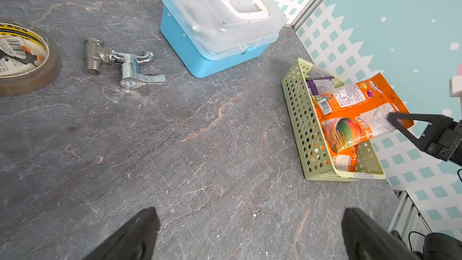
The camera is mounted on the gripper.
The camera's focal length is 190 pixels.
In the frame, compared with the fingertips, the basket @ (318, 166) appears higher.
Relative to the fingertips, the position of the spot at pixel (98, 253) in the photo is lower.
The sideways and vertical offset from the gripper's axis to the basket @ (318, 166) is 15.0 cm right and 19.1 cm down.
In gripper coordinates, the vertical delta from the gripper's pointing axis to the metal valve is 2.7 cm up.
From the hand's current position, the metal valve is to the left.
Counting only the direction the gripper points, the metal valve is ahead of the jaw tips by 23.8 cm.
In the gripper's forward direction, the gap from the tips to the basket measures 25.0 cm.
